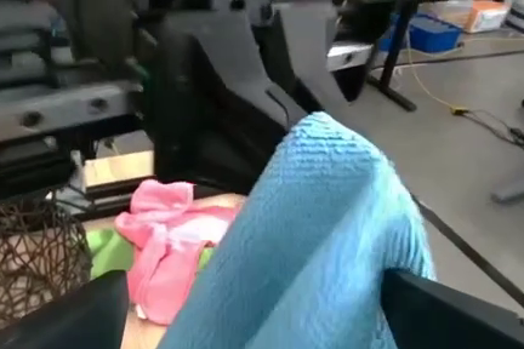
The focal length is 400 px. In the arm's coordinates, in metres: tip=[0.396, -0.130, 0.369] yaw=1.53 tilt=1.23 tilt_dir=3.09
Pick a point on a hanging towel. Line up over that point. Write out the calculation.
Hanging towel: at (313, 279)
Going straight down, the gripper lands at: (260, 302)
Offset right in the image ≈ 0.014 m
Offset up in the image ≈ 0.001 m
Image right, in the arm's axes = (cos(yaw), sin(yaw)) = (cos(1.53), sin(1.53)) = (0.041, 0.999)
Image up, in the arm's axes = (-sin(yaw), cos(yaw)) = (-0.999, 0.041)
Move = offset right * image right + offset up * image up = 0.014 * (0.041, 0.999) + 0.001 * (-0.999, 0.041) = (0.000, 0.014) m
New position = tip + move = (0.396, -0.130) + (0.000, 0.014) = (0.396, -0.116) m
Length of the move = sqrt(0.000^2 + 0.014^2) = 0.014 m
Lined up already (within 0.02 m)? 0.014 < 0.02, so yes
